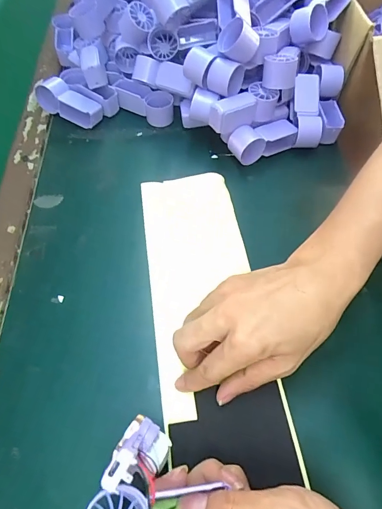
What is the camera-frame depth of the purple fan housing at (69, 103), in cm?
47.5
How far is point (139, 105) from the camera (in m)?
0.464
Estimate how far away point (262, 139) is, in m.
0.431
